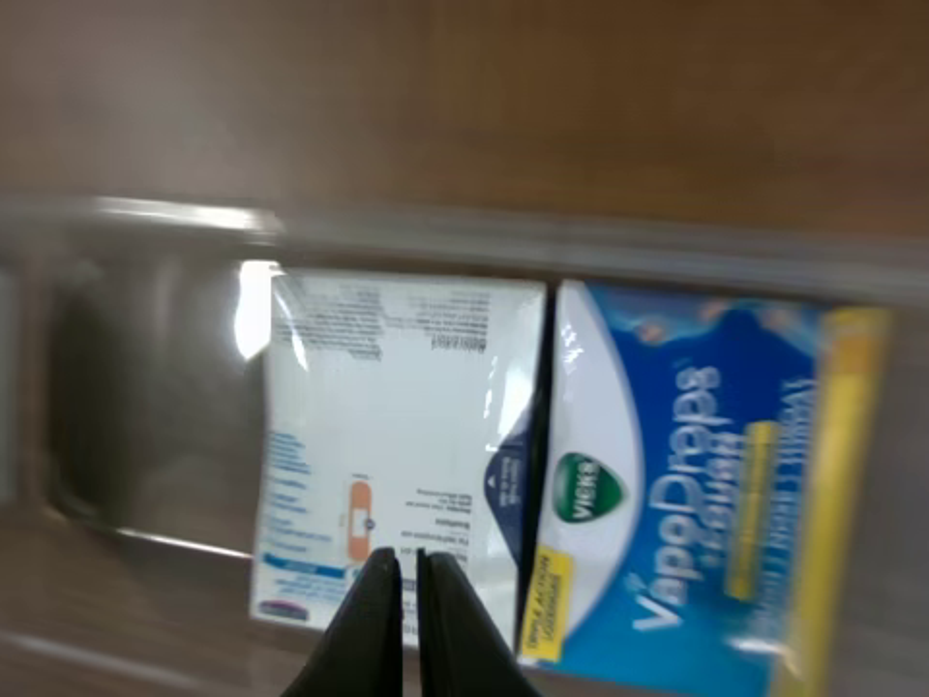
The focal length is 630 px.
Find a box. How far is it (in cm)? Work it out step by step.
Position in the image: (686, 589)
Opposite edges: (549, 476), (851, 508)
Apparent size = √((851 - 549)² + (508 - 476)²) = 304 px
Physical size ≈ 7.8 cm
Depth = focal length × physical size / apparent size = 630 × 7.8 / 304 = 16.2 cm
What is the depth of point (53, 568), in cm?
26.1
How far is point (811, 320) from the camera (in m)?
0.16
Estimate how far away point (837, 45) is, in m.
0.18
